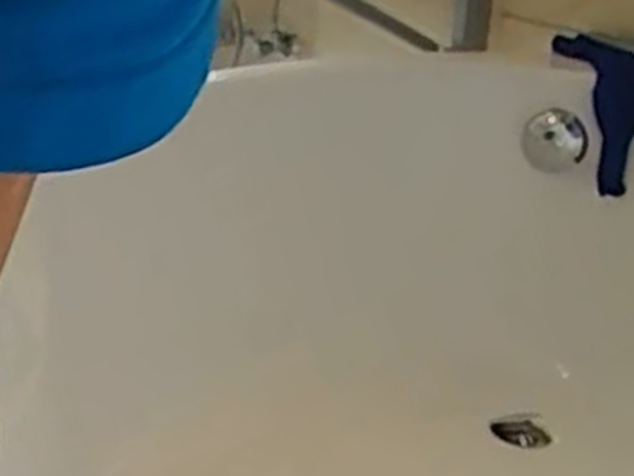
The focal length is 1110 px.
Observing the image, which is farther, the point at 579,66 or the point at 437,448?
the point at 437,448

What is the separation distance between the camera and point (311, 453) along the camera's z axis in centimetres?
148.4

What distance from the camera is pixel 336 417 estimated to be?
146.1 centimetres

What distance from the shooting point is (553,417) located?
1.29m

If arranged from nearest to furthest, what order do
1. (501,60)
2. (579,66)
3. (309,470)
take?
(579,66), (501,60), (309,470)

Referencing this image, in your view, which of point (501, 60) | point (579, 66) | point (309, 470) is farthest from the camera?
point (309, 470)

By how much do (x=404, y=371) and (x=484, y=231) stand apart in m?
0.21

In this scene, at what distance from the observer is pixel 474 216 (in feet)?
4.46

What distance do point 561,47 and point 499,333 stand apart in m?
0.34

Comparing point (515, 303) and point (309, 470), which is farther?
point (309, 470)

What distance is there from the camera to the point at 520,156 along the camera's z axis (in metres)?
1.29

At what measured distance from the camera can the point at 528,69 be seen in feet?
4.24

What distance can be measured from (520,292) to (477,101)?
23.7 cm

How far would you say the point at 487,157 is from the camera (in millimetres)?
1334

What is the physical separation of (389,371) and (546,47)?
17.71 inches

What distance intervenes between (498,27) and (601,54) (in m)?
0.19

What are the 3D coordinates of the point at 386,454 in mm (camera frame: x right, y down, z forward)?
(88, 275, 1426)

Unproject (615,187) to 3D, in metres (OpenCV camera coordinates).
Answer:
(0.316, -0.053, 1.190)

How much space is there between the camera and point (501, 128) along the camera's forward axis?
131.7cm

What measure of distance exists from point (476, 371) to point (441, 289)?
0.355ft

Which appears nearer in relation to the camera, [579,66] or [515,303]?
[579,66]

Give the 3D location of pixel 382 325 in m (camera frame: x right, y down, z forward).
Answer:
(0.083, 0.112, 1.431)

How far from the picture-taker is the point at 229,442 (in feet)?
5.22
